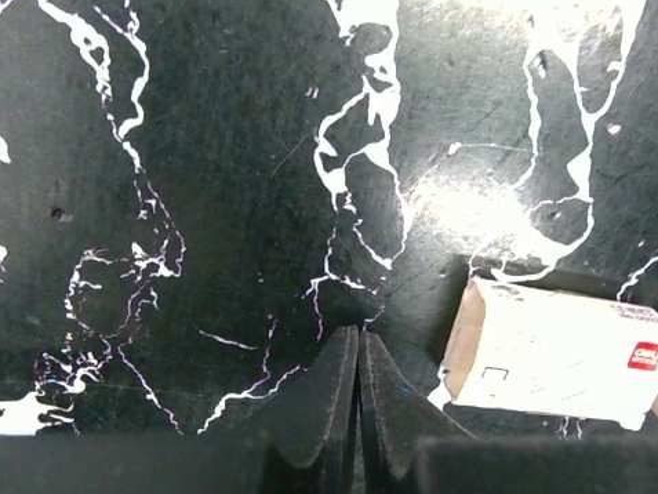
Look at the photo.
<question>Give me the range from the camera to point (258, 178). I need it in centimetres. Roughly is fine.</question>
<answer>The camera is 13 cm from point (258, 178).</answer>
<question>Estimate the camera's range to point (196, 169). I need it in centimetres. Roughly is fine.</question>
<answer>I'd estimate 13 cm.</answer>
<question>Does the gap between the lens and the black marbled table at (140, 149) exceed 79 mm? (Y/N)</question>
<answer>Y.</answer>
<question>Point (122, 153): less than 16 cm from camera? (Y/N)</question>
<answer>Y.</answer>
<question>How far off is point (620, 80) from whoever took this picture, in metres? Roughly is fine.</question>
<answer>That's 0.12 m.</answer>
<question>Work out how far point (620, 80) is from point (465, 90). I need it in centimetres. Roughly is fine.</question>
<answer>4 cm</answer>
